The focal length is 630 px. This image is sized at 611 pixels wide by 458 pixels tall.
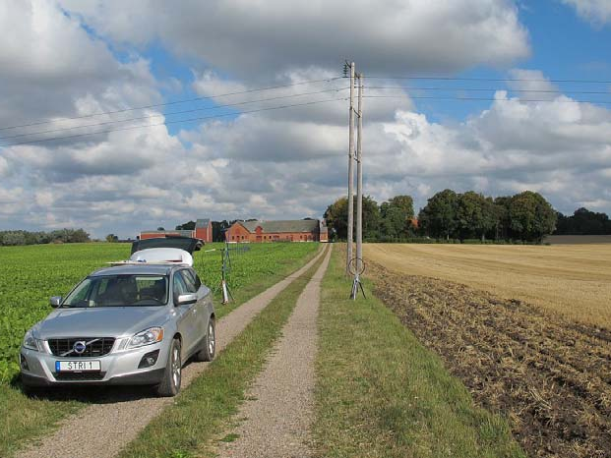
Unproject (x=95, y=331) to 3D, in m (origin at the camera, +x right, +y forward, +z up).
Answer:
(-2.55, 7.76, -1.25)

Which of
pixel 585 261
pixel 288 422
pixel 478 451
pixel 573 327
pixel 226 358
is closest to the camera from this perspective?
pixel 478 451

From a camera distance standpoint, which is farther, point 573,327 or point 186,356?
point 573,327

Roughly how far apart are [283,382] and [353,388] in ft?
3.56

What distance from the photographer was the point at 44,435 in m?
6.55

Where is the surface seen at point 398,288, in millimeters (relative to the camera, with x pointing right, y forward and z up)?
(3823, 25455, -2435)

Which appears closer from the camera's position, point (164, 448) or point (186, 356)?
point (164, 448)

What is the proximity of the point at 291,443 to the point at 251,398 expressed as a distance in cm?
195

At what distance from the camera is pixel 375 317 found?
1575 centimetres

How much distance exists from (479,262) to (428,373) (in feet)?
150

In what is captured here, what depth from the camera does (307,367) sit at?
9.99 m

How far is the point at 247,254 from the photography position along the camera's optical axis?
227 feet

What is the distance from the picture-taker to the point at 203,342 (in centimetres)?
1044

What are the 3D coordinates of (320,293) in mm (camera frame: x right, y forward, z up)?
(576, 24156, -2486)

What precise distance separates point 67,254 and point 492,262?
53.9 meters

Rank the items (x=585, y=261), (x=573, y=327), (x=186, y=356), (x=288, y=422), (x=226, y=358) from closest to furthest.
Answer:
(x=288, y=422)
(x=186, y=356)
(x=226, y=358)
(x=573, y=327)
(x=585, y=261)

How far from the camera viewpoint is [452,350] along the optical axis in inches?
436

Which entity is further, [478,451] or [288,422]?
[288,422]

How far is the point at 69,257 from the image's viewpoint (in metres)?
73.8

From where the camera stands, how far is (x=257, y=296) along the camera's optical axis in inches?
926

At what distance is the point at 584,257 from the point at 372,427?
2293 inches

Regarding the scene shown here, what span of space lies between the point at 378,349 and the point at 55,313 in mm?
5459

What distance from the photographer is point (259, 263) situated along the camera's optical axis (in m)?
44.2
